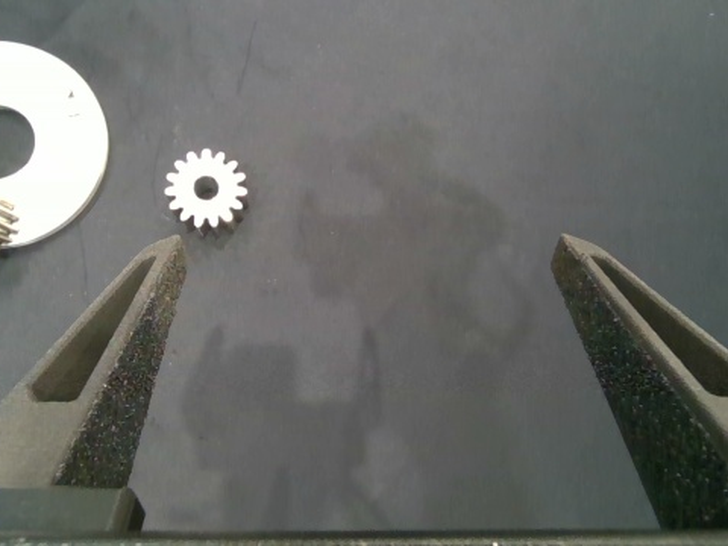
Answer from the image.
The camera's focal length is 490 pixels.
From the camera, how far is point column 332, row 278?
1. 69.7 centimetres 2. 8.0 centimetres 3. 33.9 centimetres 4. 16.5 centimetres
3.
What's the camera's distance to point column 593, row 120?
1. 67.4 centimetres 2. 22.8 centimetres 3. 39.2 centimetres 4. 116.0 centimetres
3.
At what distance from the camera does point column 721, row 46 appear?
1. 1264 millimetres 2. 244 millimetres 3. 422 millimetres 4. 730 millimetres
3.
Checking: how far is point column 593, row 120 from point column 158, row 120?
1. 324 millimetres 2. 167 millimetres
1.
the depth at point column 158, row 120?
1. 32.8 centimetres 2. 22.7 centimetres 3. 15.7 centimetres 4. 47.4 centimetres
1.
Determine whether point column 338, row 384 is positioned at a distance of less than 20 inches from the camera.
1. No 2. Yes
2.
